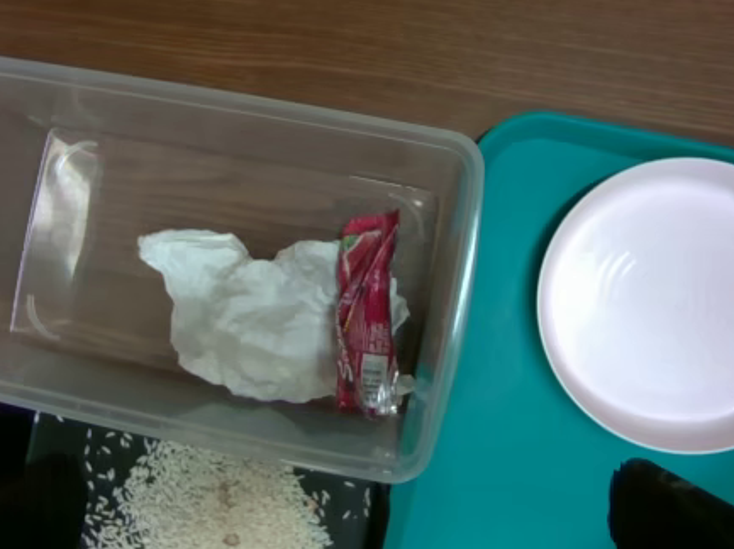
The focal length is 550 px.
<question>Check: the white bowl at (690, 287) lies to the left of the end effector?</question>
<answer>No</answer>
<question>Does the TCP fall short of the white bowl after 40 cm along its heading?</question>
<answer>No</answer>
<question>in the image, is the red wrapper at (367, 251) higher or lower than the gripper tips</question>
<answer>Higher</answer>
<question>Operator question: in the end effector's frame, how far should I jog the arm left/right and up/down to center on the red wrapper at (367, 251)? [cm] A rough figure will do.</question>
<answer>Right: 1 cm, then down: 7 cm</answer>
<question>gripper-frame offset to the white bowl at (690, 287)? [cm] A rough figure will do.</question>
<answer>Right: 23 cm, then down: 9 cm, then forward: 26 cm</answer>
